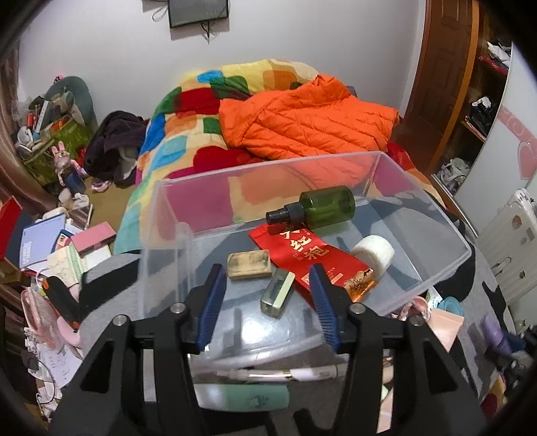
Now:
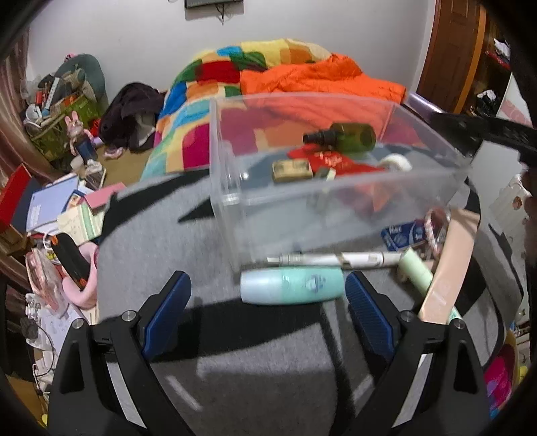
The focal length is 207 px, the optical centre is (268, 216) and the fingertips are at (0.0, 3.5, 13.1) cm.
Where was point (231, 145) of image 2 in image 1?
[188, 225]
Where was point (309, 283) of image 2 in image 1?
[252, 401]
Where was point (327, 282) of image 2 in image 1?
[270, 400]
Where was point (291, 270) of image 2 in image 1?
[236, 386]
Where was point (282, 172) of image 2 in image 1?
[236, 270]
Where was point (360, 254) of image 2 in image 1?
[310, 369]
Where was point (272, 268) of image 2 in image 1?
[219, 382]
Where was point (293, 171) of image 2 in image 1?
[249, 267]
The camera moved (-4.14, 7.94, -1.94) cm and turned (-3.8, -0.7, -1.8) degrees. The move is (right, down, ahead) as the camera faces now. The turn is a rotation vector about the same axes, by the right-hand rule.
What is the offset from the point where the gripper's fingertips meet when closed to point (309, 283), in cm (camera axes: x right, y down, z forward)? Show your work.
Same point in image 1: (252, 401)
Lens distortion: too large to triangulate
Depth by eye ≈ 13.0 cm
Right of the camera ≈ 2.7 cm
Down from the camera ≈ 4.4 cm
From the fingertips = (right, down, depth) − fingertips = (2.7, 4.4, 13.0) − (0.0, 3.5, 13.1) = (2.7, 0.9, -0.1) cm
Is that point where the fingertips would close? maybe
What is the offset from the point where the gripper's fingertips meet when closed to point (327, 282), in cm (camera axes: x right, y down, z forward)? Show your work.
Same point in image 1: (270, 400)
Lens distortion: too large to triangulate
Depth by eye ≈ 13.1 cm
Right of the camera ≈ 4.0 cm
Down from the camera ≈ 4.5 cm
From the fingertips = (right, down, depth) − fingertips = (4.0, 4.5, 13.1) − (0.0, 3.5, 13.1) = (4.0, 1.0, 0.0) cm
Is that point where the fingertips would close? maybe
